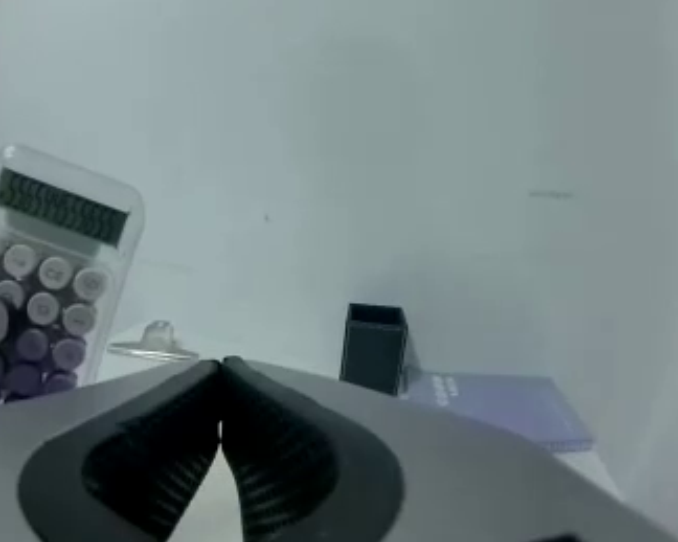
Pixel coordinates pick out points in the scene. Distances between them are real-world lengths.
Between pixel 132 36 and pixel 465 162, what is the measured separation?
2.820 feet

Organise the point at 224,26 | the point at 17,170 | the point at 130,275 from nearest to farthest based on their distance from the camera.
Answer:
the point at 17,170, the point at 224,26, the point at 130,275

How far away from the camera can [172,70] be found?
57.2 cm

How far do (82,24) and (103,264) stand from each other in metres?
1.080

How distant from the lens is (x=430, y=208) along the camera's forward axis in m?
0.582

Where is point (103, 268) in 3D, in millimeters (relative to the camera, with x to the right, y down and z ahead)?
(-114, 4, 128)

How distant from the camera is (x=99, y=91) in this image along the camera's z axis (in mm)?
603

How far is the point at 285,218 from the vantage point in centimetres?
61.7

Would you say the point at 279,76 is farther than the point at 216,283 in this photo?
No

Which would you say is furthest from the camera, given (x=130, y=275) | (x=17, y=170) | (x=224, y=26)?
(x=130, y=275)

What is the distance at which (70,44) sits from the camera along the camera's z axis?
1.894 feet

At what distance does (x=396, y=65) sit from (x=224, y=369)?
0.610 metres

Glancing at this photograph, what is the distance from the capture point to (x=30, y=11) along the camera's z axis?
21.87 inches

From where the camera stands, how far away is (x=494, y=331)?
611mm

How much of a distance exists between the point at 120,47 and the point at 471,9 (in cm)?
86.5

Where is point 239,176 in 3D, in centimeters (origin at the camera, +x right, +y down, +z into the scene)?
(-19.8, -19.2, 61.0)

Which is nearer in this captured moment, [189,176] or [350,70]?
[350,70]

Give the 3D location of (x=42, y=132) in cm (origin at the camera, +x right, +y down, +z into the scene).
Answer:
(-94.3, -42.6, 65.4)

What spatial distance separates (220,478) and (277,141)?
22.29 inches

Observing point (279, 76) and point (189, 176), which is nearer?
point (279, 76)

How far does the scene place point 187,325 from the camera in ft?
2.295

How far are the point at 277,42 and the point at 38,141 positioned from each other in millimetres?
882

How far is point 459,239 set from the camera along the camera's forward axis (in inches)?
23.11
